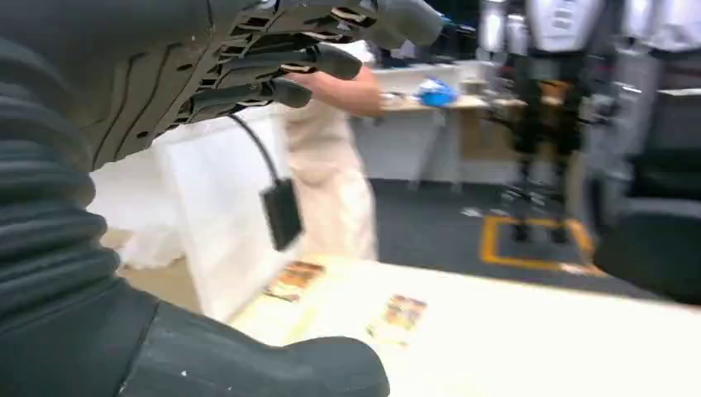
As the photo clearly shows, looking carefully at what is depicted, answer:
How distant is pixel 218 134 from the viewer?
42.5 cm

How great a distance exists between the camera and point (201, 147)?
0.41 m

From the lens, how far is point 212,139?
417mm
